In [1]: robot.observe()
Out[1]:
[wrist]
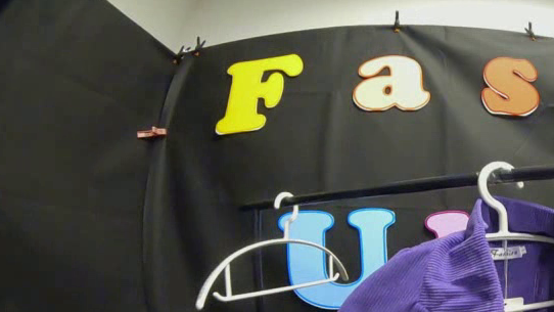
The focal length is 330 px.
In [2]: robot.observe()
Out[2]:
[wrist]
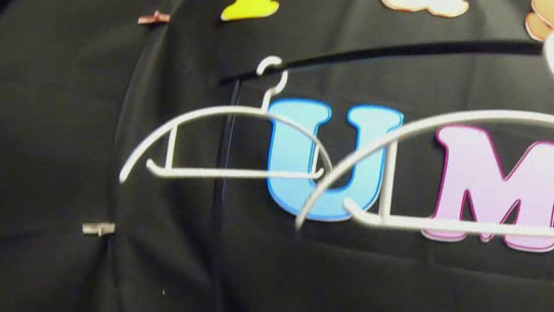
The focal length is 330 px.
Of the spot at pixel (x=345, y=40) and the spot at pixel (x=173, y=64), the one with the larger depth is the spot at pixel (x=173, y=64).
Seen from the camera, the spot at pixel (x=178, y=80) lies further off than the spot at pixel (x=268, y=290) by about 6 inches.
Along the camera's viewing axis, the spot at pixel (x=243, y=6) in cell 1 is 60 inches out.
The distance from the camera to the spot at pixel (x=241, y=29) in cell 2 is 36 inches.
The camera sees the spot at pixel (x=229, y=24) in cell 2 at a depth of 36 inches.
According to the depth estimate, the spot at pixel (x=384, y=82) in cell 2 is 29 inches from the camera.
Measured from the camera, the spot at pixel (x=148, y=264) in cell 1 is 42 inches away.
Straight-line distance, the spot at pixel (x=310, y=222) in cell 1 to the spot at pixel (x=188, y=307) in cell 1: 22 inches.
